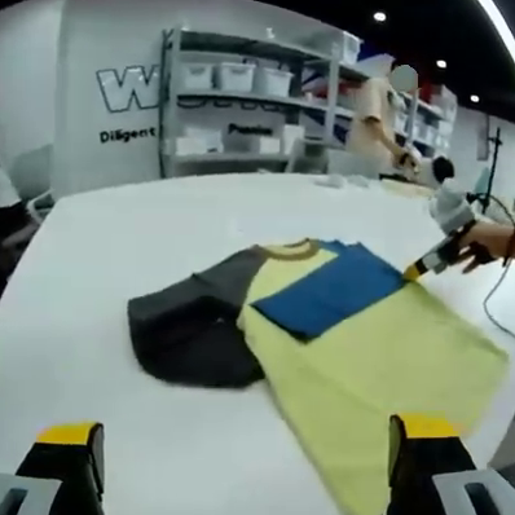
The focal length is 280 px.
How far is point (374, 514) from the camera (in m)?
0.145
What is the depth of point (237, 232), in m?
0.561
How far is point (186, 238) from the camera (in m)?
0.524
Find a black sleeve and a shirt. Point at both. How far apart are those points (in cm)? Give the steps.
Black sleeve: pixel (188, 340), depth ≈ 29.2 cm
Shirt: pixel (372, 96), depth ≈ 121.0 cm
Gap in the image plane ≈ 151.7 cm
Depth gap = 121.0 - 29.2 = 91.8 cm
Straight-line distance = √(gap in the image plane² + depth gap²) = √(151.7² + 91.8²) = 177.3 cm
